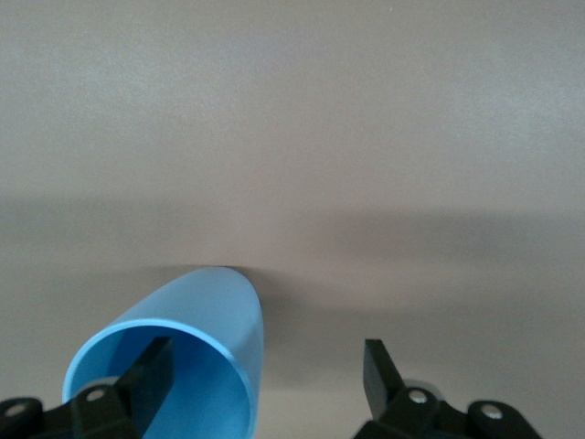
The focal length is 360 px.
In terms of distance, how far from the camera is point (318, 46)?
0.680 feet

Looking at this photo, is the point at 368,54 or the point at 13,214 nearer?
the point at 368,54

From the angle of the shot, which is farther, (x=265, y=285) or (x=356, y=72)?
(x=265, y=285)

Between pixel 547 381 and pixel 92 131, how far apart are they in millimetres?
349

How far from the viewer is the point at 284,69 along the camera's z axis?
0.690ft

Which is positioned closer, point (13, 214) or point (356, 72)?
point (356, 72)

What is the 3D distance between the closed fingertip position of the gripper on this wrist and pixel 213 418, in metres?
0.051

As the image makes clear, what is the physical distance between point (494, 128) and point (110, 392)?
234mm

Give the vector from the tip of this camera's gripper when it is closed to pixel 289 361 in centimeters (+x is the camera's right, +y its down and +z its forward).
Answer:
(0.7, 3.9, 8.5)

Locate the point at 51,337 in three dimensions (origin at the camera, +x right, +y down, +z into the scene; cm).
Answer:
(-17.4, 8.4, 25.0)

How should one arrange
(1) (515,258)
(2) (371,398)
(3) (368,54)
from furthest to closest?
1. (1) (515,258)
2. (3) (368,54)
3. (2) (371,398)

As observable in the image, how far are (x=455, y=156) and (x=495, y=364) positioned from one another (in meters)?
0.148

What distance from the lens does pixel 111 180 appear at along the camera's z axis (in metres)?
0.226

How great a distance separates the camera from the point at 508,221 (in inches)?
8.83

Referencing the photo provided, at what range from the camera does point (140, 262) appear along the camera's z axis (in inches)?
9.33

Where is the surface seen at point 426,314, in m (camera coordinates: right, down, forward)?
(0.089, 0.063, 0.238)

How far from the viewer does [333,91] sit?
0.696 feet

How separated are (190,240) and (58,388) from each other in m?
0.155

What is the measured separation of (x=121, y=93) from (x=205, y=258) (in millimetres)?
115

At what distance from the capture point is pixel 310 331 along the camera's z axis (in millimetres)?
243

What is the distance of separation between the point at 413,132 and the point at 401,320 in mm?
124

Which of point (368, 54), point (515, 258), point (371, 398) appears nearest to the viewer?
point (371, 398)

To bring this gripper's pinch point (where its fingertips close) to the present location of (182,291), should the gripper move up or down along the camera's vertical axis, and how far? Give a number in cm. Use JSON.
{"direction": "up", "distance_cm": 2.5}

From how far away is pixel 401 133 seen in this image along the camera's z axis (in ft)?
0.707

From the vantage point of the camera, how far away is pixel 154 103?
0.216 m

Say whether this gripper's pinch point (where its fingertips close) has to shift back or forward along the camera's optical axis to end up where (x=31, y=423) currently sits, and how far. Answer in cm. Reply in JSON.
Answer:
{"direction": "back", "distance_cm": 6.7}

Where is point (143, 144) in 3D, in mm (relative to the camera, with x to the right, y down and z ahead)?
(-95, -48, 221)
